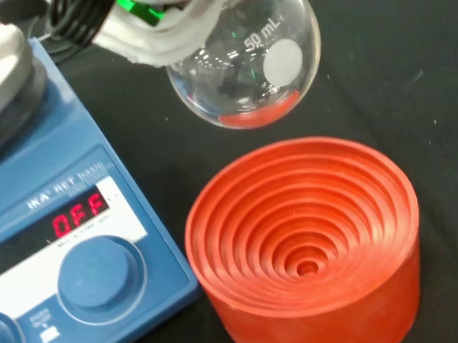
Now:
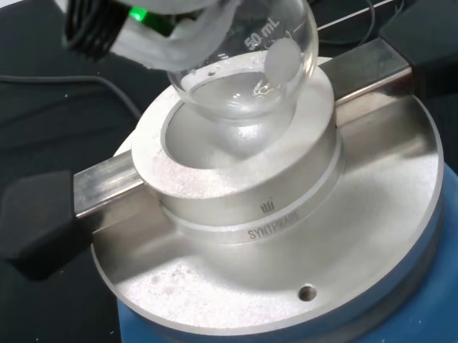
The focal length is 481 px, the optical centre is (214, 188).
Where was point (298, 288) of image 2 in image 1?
out of view
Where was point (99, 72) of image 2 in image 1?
out of view
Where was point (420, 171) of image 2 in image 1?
[5, 65]
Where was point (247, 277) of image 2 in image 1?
out of view
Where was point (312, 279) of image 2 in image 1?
out of view
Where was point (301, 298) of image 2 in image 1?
out of view
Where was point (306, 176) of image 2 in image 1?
out of view
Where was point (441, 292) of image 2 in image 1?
[33, 138]
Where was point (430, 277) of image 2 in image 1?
[30, 133]
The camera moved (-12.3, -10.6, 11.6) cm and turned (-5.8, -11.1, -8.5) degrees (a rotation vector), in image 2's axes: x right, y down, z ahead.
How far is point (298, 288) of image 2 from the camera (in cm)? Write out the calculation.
Match in image 1: out of view, so can't triangulate
Depth by eye ≈ 15.7 cm
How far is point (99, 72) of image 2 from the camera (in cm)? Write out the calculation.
Match in image 1: out of view, so can't triangulate
Depth by eye ≈ 49.4 cm
